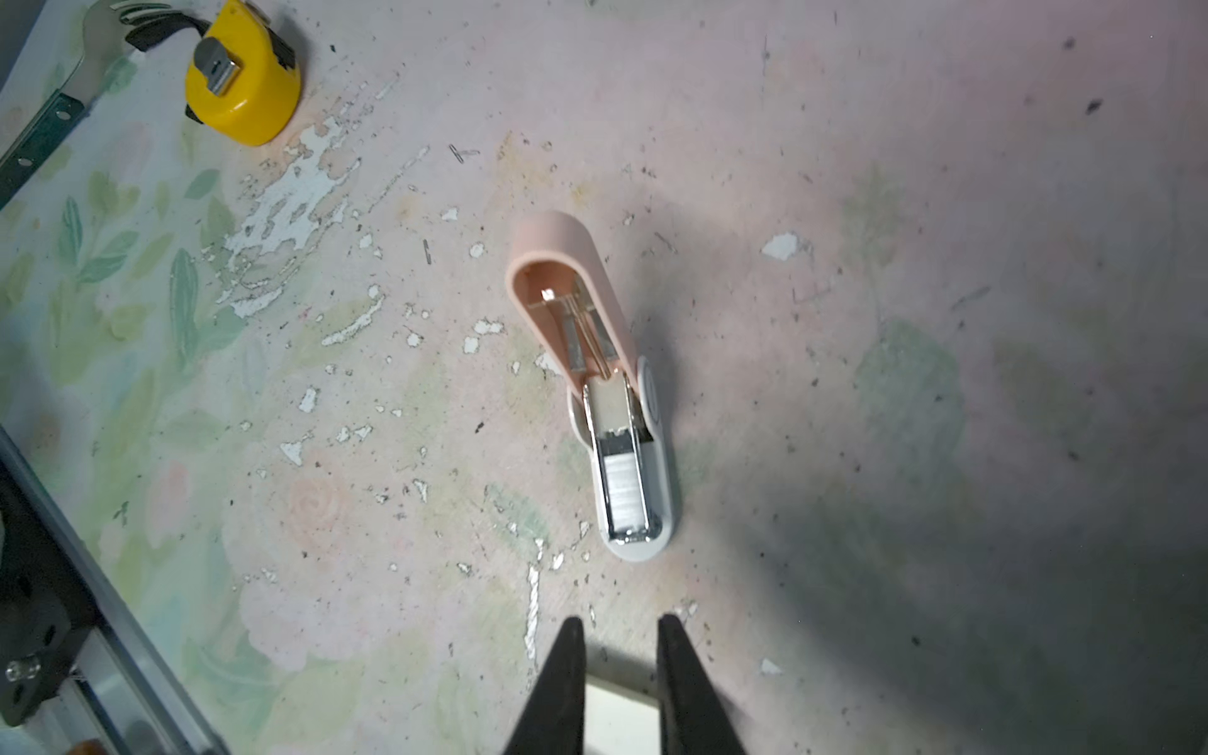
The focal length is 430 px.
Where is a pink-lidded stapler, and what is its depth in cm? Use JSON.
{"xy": [560, 289], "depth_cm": 11.4}
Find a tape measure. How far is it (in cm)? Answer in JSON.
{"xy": [245, 77], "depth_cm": 21.5}
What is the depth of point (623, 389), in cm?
14.6
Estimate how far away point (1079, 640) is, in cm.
12.2
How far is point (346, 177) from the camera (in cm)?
21.7
